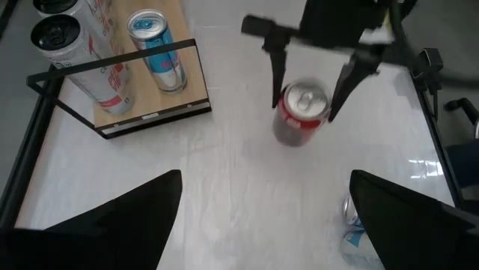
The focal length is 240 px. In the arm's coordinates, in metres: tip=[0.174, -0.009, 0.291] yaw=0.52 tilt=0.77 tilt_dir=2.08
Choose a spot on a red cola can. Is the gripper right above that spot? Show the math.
Red cola can: pixel (304, 101)
Spot straight below the gripper: (246, 227)
Offset right in the image ~ 0.065 m
Offset up in the image ~ 0.125 m
Image right, in the arm's axes = (cos(yaw), sin(yaw)) = (cos(0.52), sin(0.52)) = (0.868, 0.497)
Image up, in the arm's axes = (-sin(yaw), cos(yaw)) = (-0.497, 0.868)
Move = offset right * image right + offset up * image up = 0.065 * (0.868, 0.497) + 0.125 * (-0.497, 0.868) = (-0.006, 0.141) m
Goal = tip + move = (0.174, -0.009) + (-0.006, 0.141) = (0.168, 0.132) m
Length of the move = sqrt((-0.006)**2 + 0.141**2) = 0.141 m
Lined up (within 0.02 m)? 0.141 >= 0.02, so no
